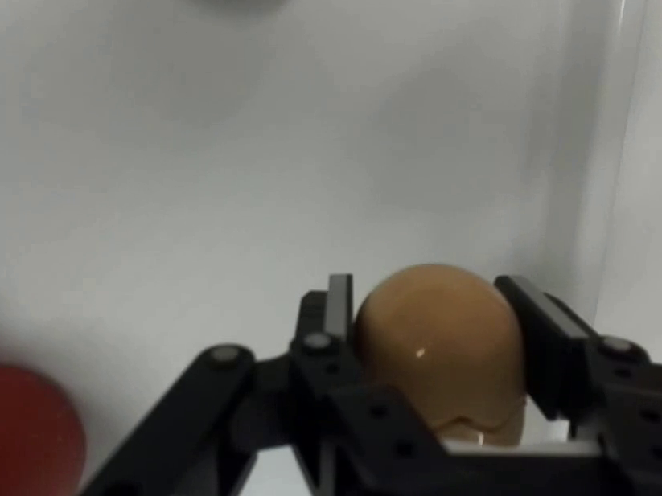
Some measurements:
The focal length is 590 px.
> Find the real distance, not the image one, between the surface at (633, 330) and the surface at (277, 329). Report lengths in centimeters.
Approximately 17.5 cm.
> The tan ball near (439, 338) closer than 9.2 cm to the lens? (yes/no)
No
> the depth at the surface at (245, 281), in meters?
The camera is 0.256 m from the surface at (245, 281).
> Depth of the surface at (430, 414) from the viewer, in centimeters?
I'd say 14.2 cm.
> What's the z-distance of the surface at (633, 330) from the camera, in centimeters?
The surface at (633, 330) sits about 29.4 cm away.
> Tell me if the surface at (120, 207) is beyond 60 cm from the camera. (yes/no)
No
